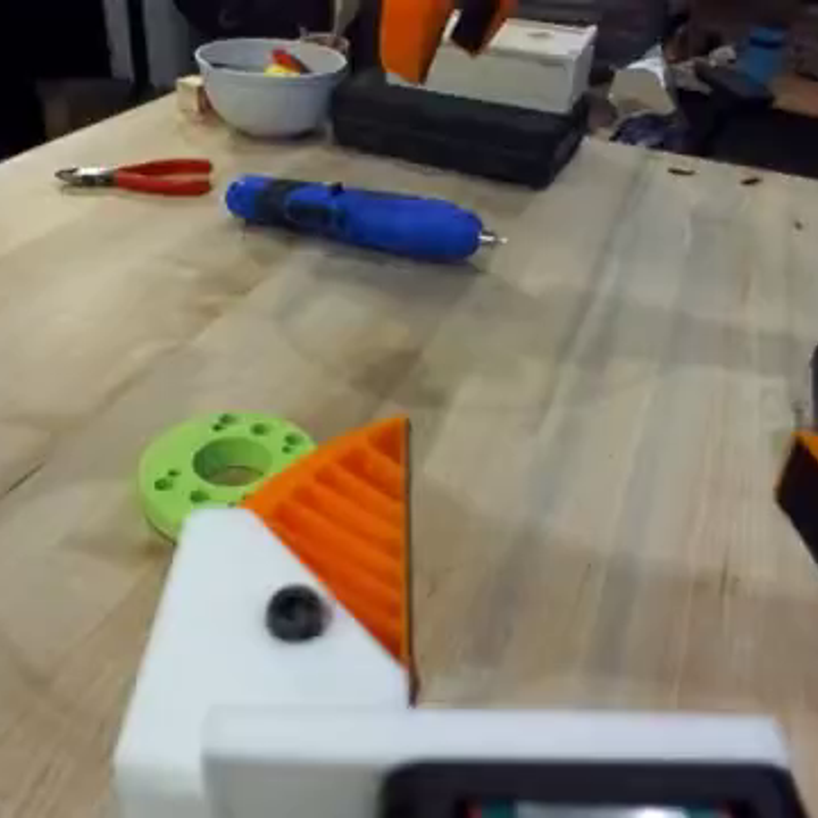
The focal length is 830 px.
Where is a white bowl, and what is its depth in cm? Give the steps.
Position in the image: (269, 85)
Endpoints: (203, 88), (335, 88)
Apparent span = 335 - 203 = 132 px
Actual span ≈ 12.9 cm
Depth = focal length * actual span / apparent span = 830 * 12.9 / 132 = 81.1 cm
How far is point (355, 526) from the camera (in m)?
0.162
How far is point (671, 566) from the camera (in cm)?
39.6
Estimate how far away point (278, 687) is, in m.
0.121
